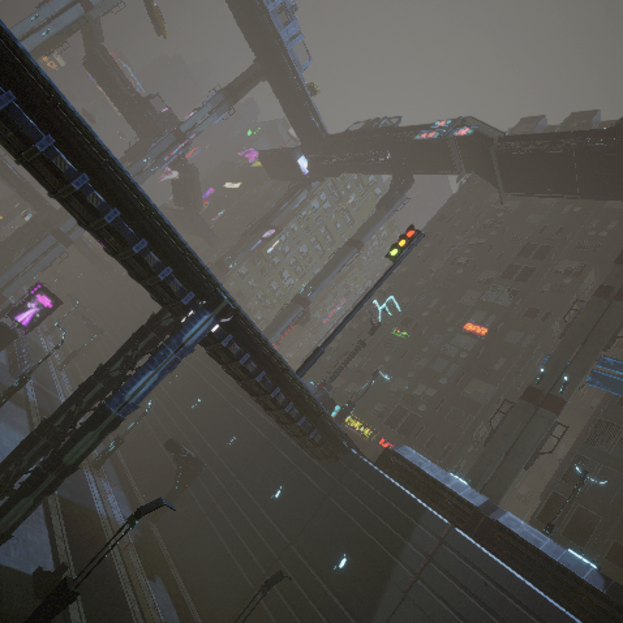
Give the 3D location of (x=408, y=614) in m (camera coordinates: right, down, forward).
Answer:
(4.05, 12.89, 18.01)

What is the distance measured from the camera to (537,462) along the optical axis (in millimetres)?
44608

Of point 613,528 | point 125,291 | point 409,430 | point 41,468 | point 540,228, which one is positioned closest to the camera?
point 41,468

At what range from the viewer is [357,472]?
76.4 ft

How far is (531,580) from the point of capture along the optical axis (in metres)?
17.3

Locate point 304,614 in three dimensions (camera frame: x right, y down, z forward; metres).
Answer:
(-0.41, 14.24, 19.53)

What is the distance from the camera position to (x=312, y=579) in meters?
20.4

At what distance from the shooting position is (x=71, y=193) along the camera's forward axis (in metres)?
12.5

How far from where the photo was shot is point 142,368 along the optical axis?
15416 millimetres

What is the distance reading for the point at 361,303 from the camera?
21517mm

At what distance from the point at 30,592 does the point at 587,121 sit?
64.2 meters

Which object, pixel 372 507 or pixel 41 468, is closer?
pixel 41 468

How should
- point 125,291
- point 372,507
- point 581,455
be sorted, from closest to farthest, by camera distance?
point 372,507 < point 581,455 < point 125,291

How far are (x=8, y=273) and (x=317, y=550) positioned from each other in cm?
4140

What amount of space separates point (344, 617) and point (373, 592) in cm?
166

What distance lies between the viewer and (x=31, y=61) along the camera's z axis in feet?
34.3

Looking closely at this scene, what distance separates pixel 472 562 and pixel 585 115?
54243 millimetres

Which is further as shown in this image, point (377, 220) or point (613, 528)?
point (377, 220)

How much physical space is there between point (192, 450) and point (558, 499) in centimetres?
2432

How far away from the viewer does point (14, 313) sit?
2875cm

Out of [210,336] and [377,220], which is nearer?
[210,336]

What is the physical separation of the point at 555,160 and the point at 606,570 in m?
27.2

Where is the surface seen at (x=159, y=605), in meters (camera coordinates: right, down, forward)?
(-7.33, 14.09, 19.39)
